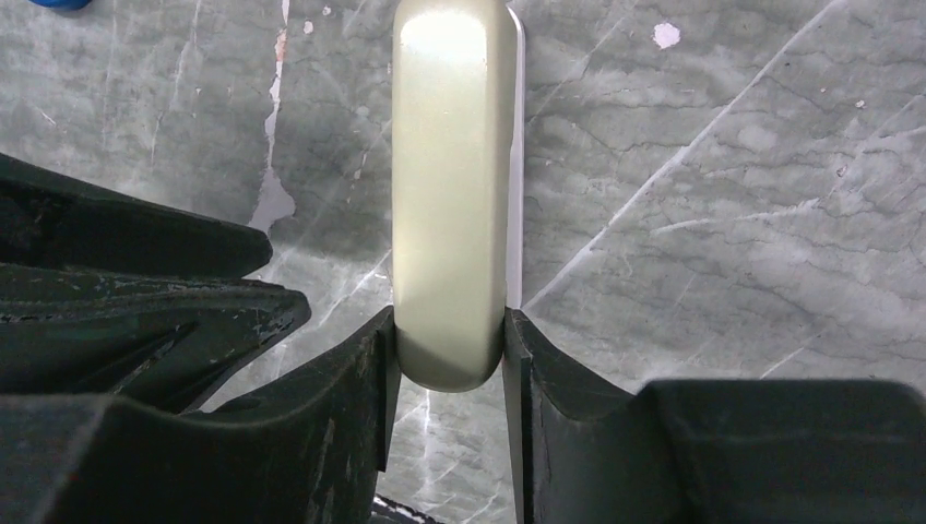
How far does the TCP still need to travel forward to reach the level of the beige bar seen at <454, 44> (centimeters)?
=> 3.0cm
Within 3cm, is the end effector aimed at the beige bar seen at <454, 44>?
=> no
